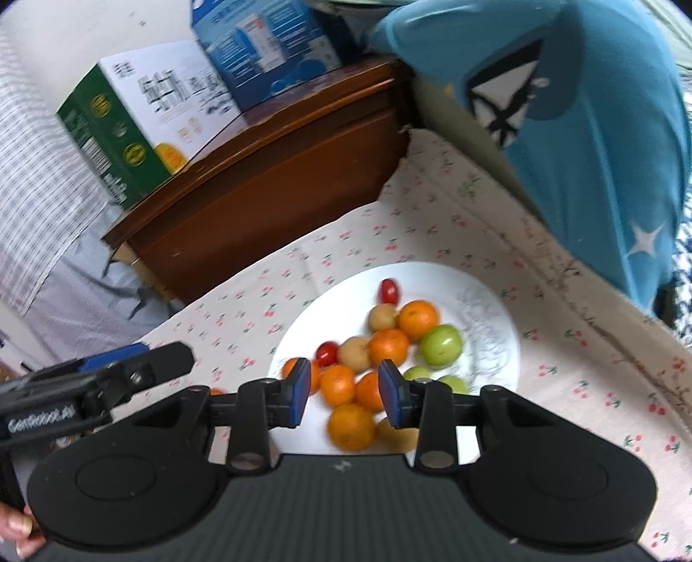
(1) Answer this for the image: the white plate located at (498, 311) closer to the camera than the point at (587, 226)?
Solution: No.
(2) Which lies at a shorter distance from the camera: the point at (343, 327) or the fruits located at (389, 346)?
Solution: fruits located at (389, 346)
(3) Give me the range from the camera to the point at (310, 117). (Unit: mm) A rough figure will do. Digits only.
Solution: 329
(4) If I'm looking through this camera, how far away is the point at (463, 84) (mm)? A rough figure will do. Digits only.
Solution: 192
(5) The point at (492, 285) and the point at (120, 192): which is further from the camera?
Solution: point at (120, 192)
